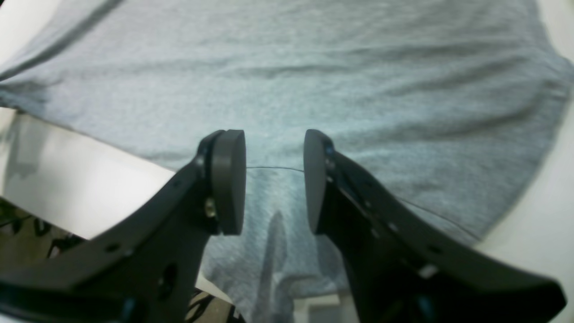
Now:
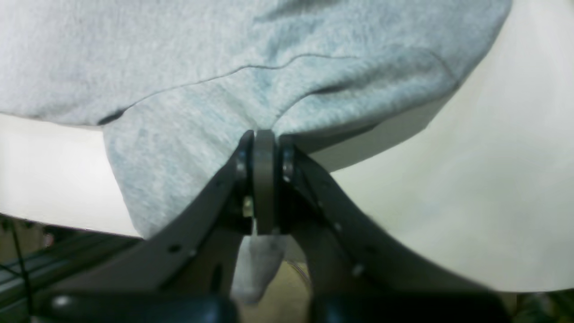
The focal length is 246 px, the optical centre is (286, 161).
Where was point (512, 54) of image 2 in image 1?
[537, 212]
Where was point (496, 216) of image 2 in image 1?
out of view
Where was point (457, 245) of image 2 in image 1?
out of view
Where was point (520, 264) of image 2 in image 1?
out of view
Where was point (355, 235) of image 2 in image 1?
on the gripper
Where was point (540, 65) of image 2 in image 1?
[558, 226]
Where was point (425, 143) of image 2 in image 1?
hidden
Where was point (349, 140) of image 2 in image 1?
hidden
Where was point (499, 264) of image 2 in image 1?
out of view
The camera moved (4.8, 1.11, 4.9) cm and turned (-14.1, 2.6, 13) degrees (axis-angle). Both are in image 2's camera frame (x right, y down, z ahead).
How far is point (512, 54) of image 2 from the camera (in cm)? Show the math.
In image 1: (537, 212)
Lens distortion: small
Corrected for the turn = (537, 212) rotated by (14.1, -2.6, -13) degrees = (515, 96)
Shift in y = 96 - 54 = 42 px
Pixels from centre = 96 - 161 = -65 px
Depth = (focal length · move down - pixels from centre · move ahead) / shift = (246 · 1.11 - (-65) · 4.9) / 42 = (273.06 - (-318.5)) / 42 = 591.56 / 42 = 14.1 cm
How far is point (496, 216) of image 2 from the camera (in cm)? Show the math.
In image 1: out of view, so can't triangulate
Estimated depth ≈ 14.3 cm
